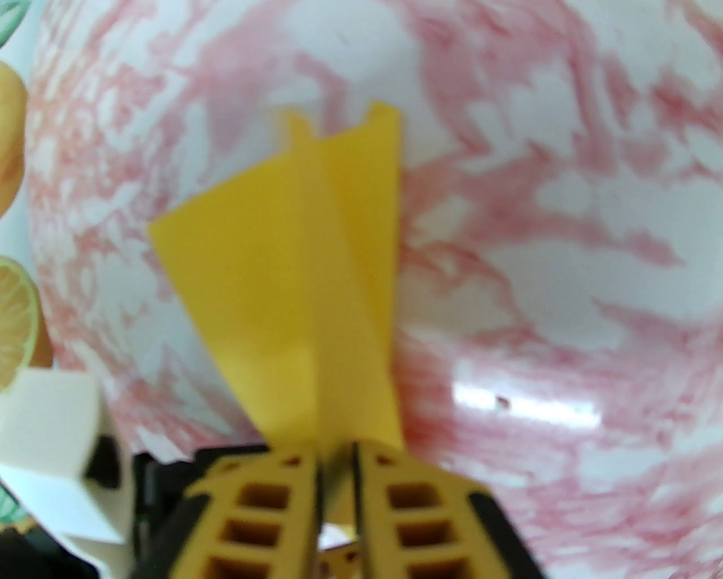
In camera coordinates, the spot at pixel <459, 51> has a depth of 0.092 m.
From the viewpoint of this photo, the spot at pixel <501, 358> is 0.110 m away.
Relative to the camera, the spot at pixel <470, 410> sits at a depth of 0.119 m.
Between the spot at pixel <395, 271> and the spot at pixel <459, 51>, the distance is 0.073 m.
By my estimate, the spot at pixel <395, 271> is 0.121 m from the camera.
Between the spot at pixel <467, 482> and the spot at pixel <147, 189>, the one that lies farther from the camera is the spot at pixel <147, 189>.
The spot at pixel <317, 99> is at a depth of 0.119 m.
